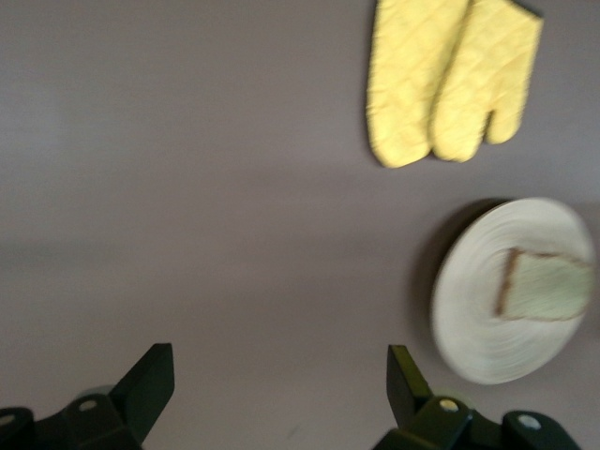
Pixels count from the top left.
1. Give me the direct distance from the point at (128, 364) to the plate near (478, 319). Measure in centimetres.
51.6
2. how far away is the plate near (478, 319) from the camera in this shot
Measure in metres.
0.580
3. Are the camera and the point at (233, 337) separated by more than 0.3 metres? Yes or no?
Yes.
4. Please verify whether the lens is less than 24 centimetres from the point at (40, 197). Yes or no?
No.
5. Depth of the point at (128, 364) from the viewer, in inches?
17.6
